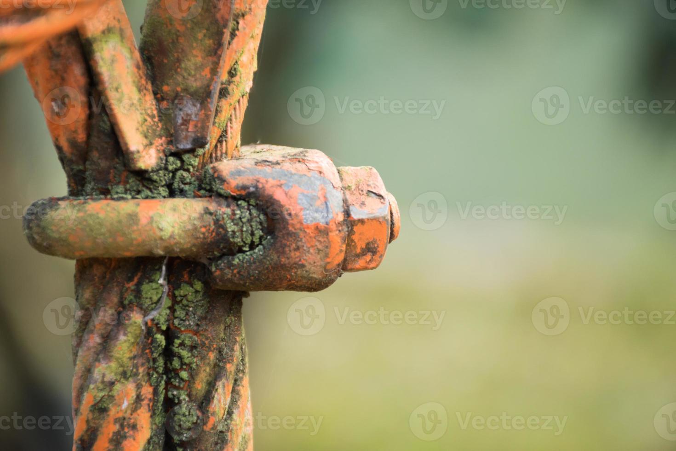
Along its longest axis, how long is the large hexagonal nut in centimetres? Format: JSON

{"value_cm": 2.0}

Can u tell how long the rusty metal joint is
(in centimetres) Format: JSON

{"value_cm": 6.9}

